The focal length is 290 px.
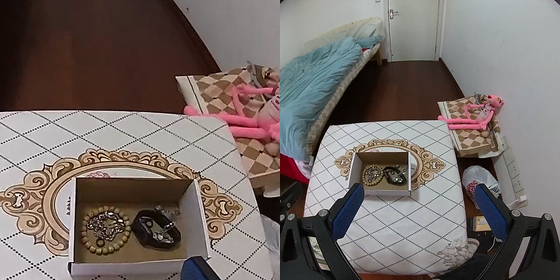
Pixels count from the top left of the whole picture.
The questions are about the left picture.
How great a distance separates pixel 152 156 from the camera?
1.709 feet

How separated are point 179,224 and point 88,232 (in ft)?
0.467

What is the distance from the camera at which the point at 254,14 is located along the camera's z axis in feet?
3.570

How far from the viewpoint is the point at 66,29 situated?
5.261 ft

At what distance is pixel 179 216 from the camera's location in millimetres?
450

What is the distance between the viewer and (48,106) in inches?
46.10

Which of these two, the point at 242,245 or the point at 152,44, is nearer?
the point at 242,245

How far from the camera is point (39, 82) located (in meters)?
1.258

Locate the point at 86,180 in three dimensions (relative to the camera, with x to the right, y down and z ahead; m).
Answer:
(-0.072, 0.055, 0.387)

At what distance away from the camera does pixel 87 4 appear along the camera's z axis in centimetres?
187.7

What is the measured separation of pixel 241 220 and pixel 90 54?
4.008 feet

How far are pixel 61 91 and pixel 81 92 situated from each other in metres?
0.090

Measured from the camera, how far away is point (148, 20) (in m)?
1.837

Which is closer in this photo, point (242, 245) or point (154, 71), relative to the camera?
point (242, 245)

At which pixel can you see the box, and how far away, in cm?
(133,268), 34.3 cm

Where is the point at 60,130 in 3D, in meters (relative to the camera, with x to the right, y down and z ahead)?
(-0.145, -0.018, 0.516)

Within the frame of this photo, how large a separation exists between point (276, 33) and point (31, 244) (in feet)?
3.521

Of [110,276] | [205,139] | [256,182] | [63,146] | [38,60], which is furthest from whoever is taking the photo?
[38,60]
